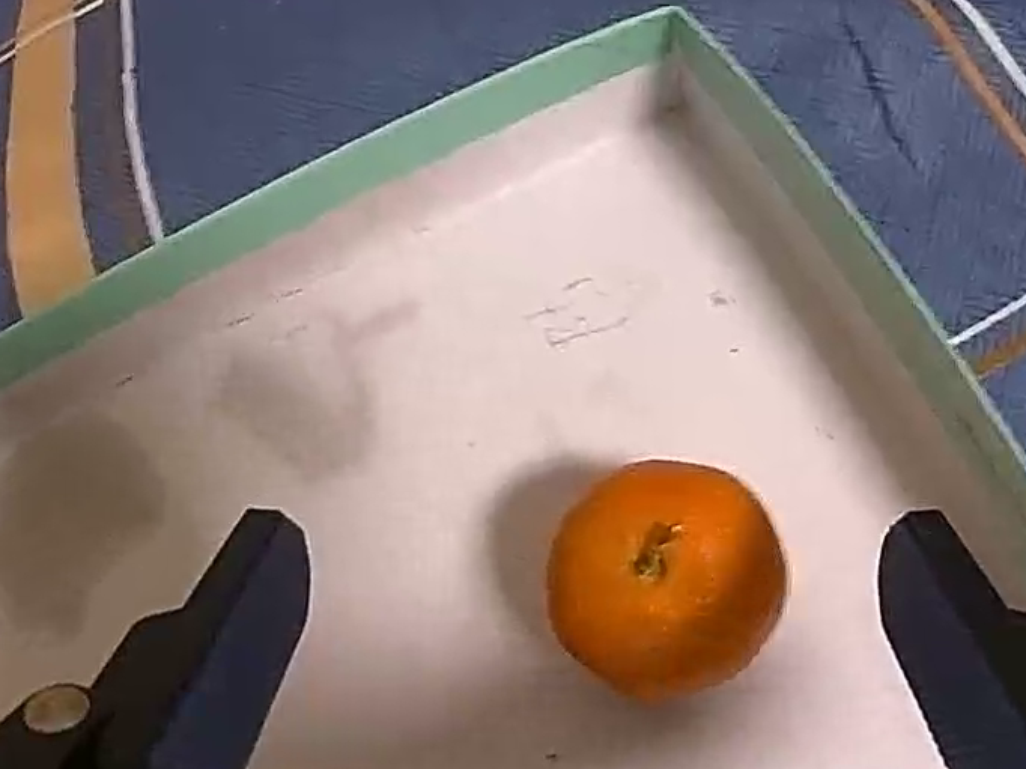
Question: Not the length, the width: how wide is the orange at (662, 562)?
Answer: 0.037 metres.

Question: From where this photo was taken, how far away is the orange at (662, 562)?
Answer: 0.133 metres.

